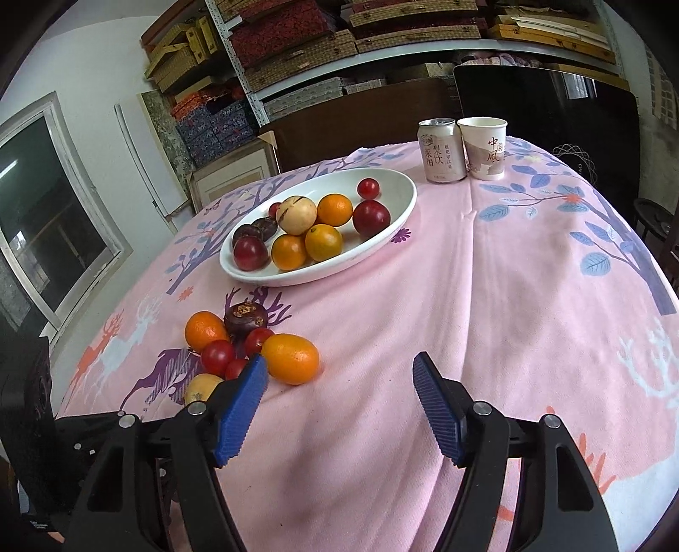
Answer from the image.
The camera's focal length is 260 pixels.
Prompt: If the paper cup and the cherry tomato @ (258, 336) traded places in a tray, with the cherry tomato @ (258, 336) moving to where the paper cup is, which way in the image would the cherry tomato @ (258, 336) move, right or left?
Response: Right.

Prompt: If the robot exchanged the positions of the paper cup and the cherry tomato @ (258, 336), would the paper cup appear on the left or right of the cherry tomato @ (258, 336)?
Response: Left.

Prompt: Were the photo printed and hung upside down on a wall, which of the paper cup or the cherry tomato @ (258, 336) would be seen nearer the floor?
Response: The paper cup.

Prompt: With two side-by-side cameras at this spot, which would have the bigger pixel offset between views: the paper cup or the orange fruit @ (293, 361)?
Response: The orange fruit.

